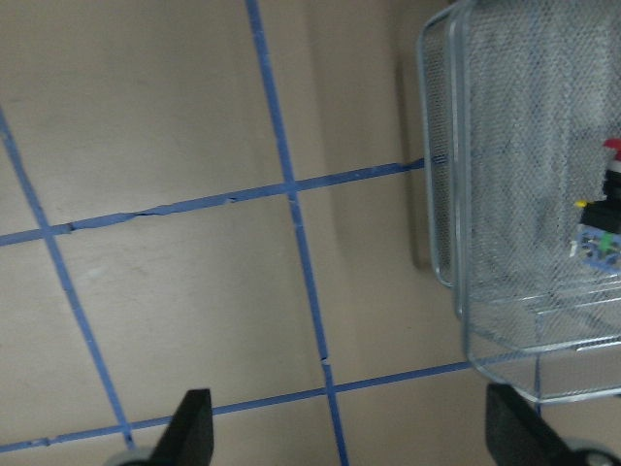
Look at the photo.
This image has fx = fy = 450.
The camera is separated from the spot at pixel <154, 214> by 43.1 cm.
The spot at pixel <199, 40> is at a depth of 38.2 cm.
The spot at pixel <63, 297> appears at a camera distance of 45.4 cm.
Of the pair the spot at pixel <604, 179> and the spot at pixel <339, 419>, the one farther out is the spot at pixel <339, 419>.
